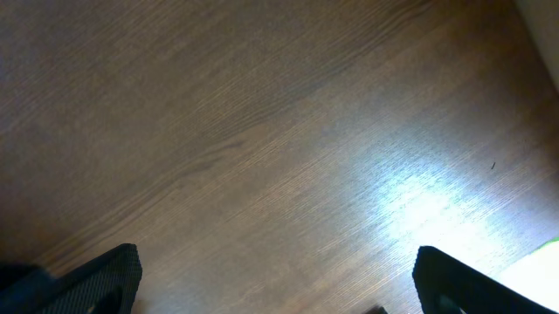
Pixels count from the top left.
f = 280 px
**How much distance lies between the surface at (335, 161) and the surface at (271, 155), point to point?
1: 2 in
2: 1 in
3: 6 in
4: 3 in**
4

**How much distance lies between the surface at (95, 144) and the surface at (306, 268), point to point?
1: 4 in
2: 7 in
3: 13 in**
3

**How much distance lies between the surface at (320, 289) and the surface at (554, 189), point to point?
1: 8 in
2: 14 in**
2

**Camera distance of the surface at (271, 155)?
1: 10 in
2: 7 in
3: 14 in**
3

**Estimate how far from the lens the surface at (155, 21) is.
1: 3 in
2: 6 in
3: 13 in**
3

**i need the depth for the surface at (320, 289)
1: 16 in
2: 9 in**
1

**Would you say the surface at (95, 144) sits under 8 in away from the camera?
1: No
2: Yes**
1

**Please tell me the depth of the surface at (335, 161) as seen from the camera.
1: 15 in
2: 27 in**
1

